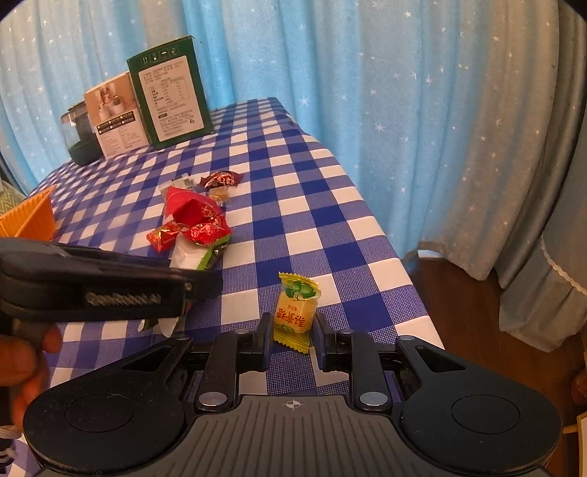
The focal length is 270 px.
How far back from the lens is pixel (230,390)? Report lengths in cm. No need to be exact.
Relative to the camera, pixel (230,390) sits at a depth of 6 cm.
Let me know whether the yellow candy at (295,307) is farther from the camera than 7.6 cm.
Yes.
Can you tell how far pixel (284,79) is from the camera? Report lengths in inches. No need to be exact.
The distance between the lens and pixel (284,79) is 26 in.
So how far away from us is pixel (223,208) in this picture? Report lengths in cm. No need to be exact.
The depth of pixel (223,208) is 29 cm.
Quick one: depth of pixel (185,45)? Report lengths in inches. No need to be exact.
In this image, the depth of pixel (185,45) is roughly 14 in.
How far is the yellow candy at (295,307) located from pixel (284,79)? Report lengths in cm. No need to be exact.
Taking depth into account, the yellow candy at (295,307) and pixel (284,79) are 72 cm apart.
